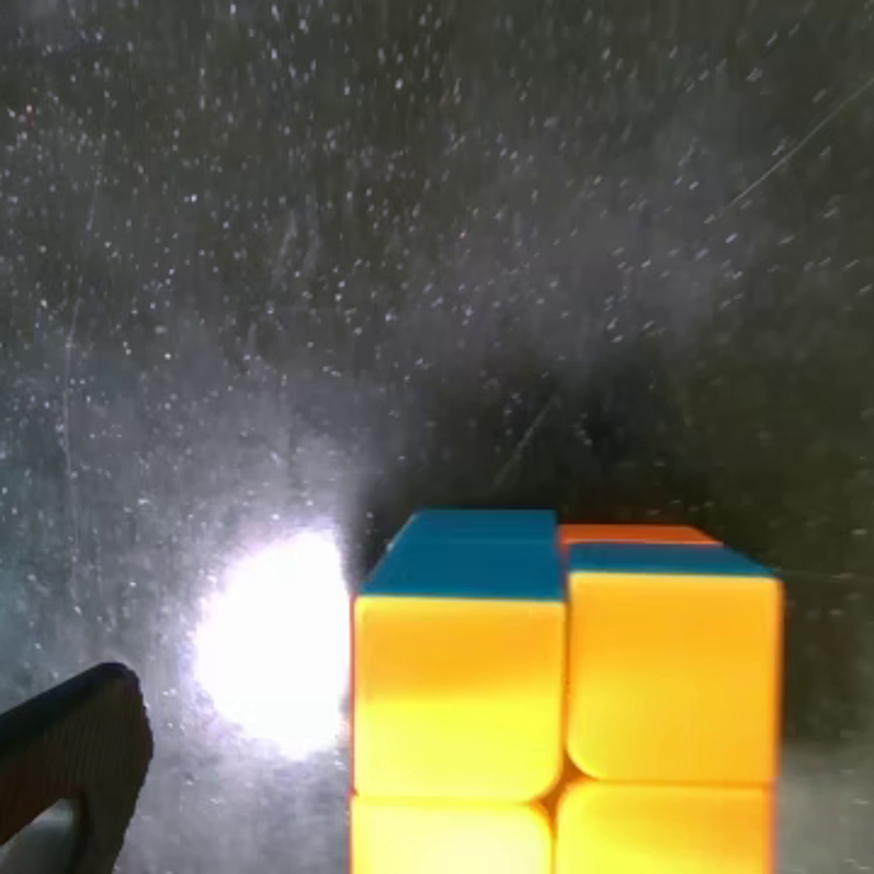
Which way, right or left, should the robot turn its wrist to bring the cube located at [678, 605] to the middle of the picture?
Answer:
right
To nest the small yellow block located at [413, 836] onto the cube located at [678, 605], which horizontal direction must the small yellow block located at [413, 836] move as the camera sees it: left or right?
Answer:
right
With image rows numbered from the top starting at zero, is the row number of the small yellow block located at [413, 836] smaller than that of the cube located at [678, 605]?
Answer:
no
